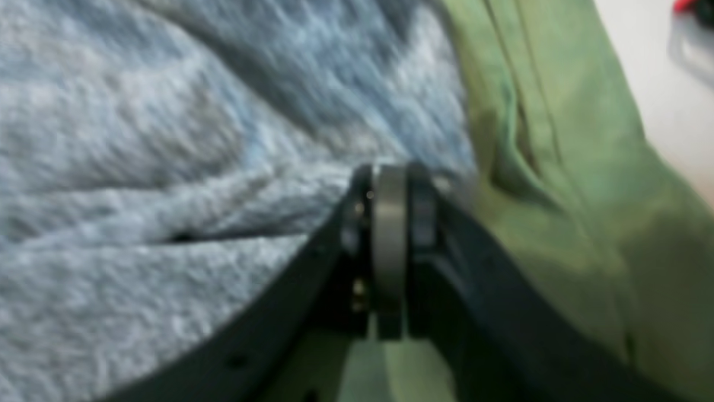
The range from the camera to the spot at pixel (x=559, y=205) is 0.15 m.
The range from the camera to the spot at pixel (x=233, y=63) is 0.17 m.
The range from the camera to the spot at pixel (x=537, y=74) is 0.17 m.
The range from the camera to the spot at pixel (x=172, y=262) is 0.13 m.
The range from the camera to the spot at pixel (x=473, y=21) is 0.17 m.
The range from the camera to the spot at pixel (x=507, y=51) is 0.17 m.
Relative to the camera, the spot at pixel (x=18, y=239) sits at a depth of 0.15 m.
